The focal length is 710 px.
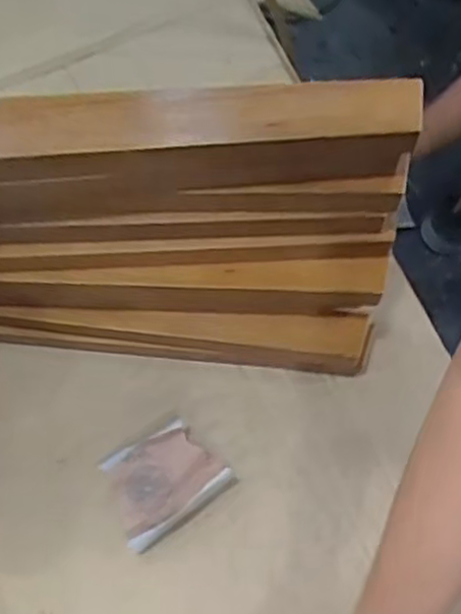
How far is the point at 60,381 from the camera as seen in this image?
691mm

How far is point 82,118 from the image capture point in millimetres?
523

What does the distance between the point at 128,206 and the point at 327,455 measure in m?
0.28

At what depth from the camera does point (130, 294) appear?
2.087 ft

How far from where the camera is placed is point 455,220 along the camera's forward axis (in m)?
1.40

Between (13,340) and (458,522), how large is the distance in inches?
18.48

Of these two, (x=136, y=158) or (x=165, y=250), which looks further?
(x=165, y=250)

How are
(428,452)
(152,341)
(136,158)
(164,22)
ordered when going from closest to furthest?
(428,452)
(136,158)
(152,341)
(164,22)

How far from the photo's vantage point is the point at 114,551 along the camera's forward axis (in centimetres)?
62.4

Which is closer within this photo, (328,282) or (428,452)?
(428,452)

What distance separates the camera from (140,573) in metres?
0.61

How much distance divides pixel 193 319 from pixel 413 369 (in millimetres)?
219

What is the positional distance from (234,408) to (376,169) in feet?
0.86

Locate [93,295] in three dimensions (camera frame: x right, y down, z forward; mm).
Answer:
(-122, -9, 644)

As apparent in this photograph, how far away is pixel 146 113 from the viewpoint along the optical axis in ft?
1.72

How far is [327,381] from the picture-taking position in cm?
69.2

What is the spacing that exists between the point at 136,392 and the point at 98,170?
0.792ft

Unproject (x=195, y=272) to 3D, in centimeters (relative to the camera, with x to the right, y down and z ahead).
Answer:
(-2.9, -2.7, 62.0)

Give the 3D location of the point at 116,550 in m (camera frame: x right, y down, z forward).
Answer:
(-0.104, 0.222, 0.625)

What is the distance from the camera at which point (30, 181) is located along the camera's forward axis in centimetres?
54.2

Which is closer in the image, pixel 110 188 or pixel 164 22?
pixel 110 188

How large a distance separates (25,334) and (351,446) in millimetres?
329

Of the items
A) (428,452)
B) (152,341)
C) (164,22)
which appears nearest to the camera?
(428,452)
